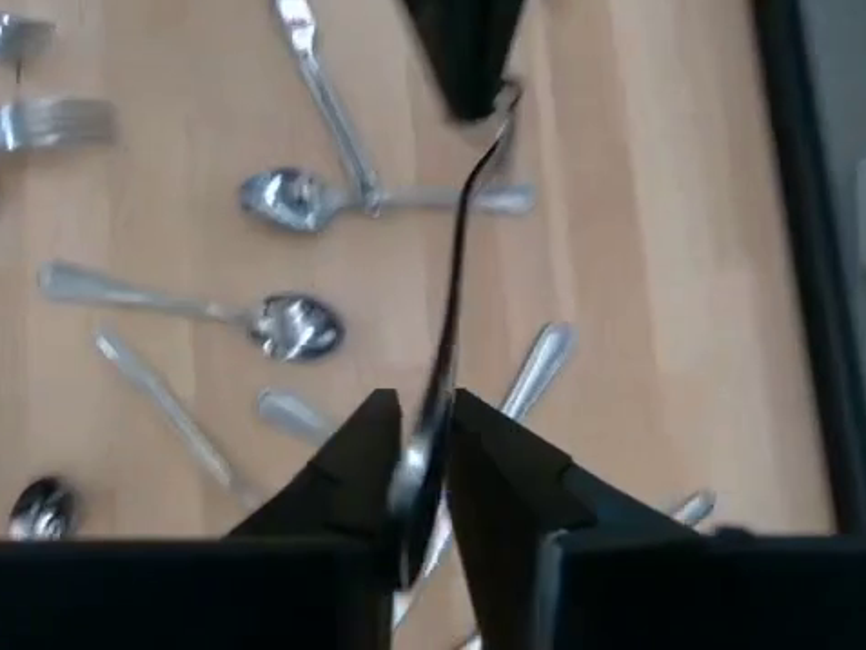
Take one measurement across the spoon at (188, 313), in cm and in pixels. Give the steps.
Physical size: about 17.6 cm
Endpoints: (45, 294), (343, 334)
Size in the image = sqrt((343 - 45)^2 + (334 - 294)^2) = 301 px
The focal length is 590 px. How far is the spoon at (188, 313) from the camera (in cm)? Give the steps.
Depth = focal length * physical size / size in the image = 590 * 17.6 / 301 = 34.5 cm
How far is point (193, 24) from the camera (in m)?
0.371
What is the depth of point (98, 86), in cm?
36.1
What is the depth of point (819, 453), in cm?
36.8
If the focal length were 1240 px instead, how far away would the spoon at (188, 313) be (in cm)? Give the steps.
Depth = focal length * physical size / size in the image = 1240 * 17.6 / 301 = 72.5 cm
